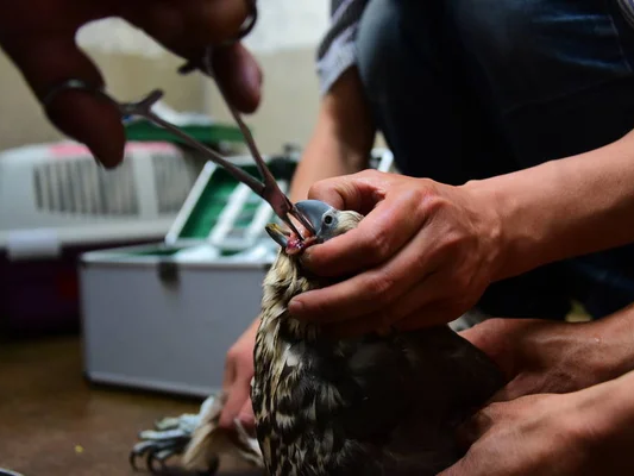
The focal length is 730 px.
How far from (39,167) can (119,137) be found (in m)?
1.11

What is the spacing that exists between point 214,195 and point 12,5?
3.73 feet

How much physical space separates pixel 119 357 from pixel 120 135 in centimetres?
72

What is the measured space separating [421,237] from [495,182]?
102mm

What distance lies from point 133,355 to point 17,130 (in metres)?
0.44

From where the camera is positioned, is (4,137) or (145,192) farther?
(145,192)

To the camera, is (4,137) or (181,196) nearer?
(4,137)

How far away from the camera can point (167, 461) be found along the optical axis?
87 centimetres

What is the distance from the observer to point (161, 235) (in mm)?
1713

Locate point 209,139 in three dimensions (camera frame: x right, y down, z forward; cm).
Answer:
(-20, -18, 137)

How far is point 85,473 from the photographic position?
842 millimetres

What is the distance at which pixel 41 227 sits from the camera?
5.22ft

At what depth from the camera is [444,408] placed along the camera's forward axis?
511 mm

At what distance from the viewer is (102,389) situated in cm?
120

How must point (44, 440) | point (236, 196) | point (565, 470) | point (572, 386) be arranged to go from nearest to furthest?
point (565, 470) < point (572, 386) < point (44, 440) < point (236, 196)

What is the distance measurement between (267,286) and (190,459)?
0.35m

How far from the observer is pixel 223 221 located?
1459 mm

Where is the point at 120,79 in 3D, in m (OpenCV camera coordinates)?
(-0.22, -0.18, 0.81)

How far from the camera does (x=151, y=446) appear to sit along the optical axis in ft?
2.80

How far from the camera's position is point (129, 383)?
118 centimetres

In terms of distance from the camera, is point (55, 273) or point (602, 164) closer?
point (602, 164)

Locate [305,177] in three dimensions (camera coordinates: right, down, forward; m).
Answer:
(-0.01, -0.07, 0.87)

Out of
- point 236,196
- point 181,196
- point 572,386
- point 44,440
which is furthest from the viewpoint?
point 181,196
